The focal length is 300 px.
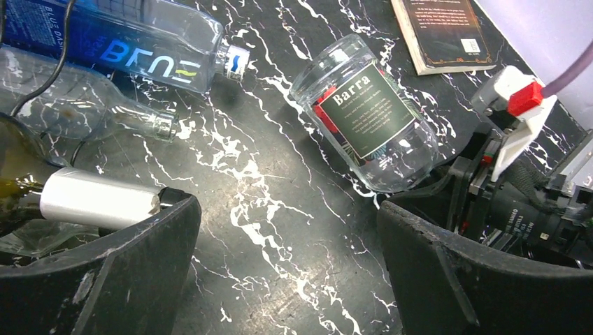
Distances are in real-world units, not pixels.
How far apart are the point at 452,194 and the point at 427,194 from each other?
0.023m

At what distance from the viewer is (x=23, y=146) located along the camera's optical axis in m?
0.153

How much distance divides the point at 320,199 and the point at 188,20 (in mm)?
230

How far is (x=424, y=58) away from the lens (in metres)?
0.424

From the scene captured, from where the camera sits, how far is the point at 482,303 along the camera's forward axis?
69 mm

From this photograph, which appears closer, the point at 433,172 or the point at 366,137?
the point at 366,137

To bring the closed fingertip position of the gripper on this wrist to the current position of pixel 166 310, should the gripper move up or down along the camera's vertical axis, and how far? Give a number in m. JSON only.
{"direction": "down", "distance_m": 0.035}

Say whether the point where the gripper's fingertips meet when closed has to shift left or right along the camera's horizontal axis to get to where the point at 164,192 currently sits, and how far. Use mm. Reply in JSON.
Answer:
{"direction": "left", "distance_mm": 65}

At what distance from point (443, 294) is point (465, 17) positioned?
21.06 inches

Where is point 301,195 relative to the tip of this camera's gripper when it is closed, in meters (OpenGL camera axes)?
(0.015, -0.011, -0.195)

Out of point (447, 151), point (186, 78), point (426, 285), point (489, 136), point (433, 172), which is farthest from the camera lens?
point (447, 151)

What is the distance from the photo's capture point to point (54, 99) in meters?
0.251

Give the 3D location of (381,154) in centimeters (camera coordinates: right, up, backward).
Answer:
(8.6, 1.5, -28.9)

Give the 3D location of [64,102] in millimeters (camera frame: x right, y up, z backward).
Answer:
(-191, 58, -252)

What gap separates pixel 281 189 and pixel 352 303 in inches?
5.74

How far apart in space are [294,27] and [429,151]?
245mm

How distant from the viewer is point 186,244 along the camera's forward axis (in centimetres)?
13.3

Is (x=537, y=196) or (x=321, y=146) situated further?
(x=321, y=146)

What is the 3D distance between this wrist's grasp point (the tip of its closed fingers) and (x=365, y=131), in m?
0.165

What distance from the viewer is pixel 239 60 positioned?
0.977ft

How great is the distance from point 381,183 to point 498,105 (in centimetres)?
12.2

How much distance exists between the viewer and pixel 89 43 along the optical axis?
28.6cm

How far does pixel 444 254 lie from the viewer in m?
0.086

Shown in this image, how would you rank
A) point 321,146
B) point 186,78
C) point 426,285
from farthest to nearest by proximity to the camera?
point 321,146 > point 186,78 > point 426,285

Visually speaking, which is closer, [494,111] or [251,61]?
[494,111]

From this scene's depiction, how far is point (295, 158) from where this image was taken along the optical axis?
1.165 ft

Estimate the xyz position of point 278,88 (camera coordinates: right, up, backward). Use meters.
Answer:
(-0.015, 0.101, -0.374)
